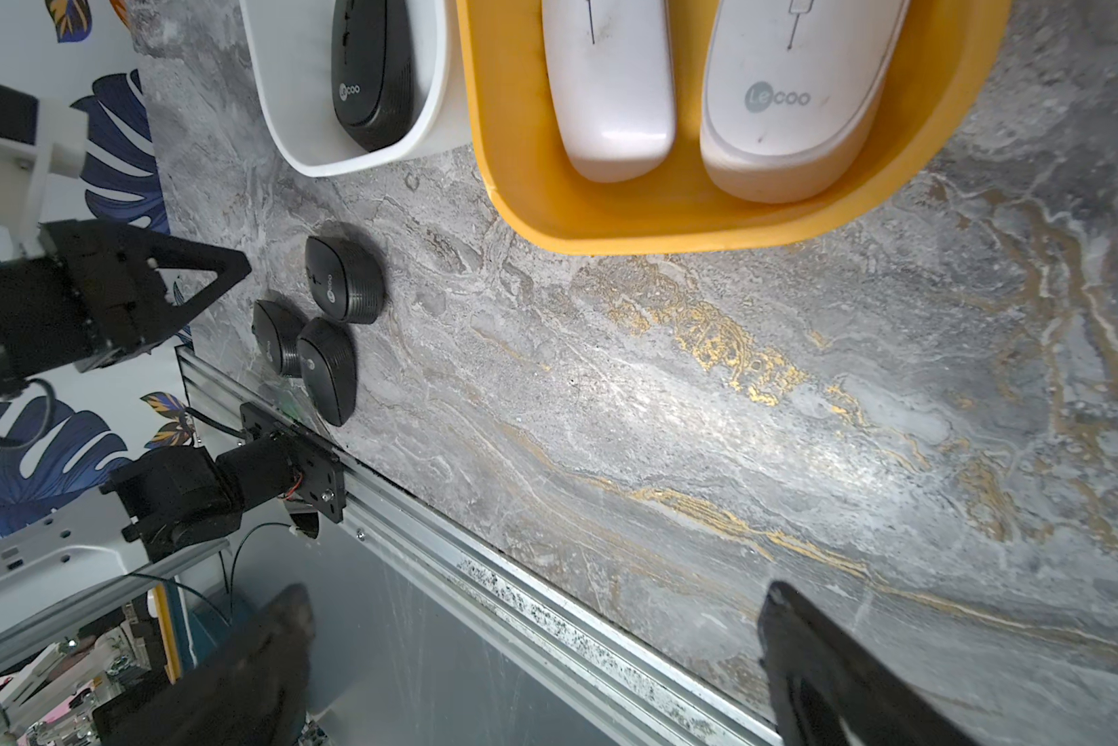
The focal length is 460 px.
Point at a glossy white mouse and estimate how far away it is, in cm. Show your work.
Position in the image: (813, 11)
Edge pixels: (711, 44), (881, 89)
Apparent size = √((881 − 711)² + (89 − 44)²) = 176 px
Actual size ≈ 5.6 cm
Depth = focal length × actual size / apparent size = 460 × 5.6 / 176 = 14.6 cm
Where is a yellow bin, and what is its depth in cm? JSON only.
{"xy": [532, 197], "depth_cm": 19.4}
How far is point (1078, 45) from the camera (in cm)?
14.1
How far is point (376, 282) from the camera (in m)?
0.347
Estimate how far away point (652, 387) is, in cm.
24.7
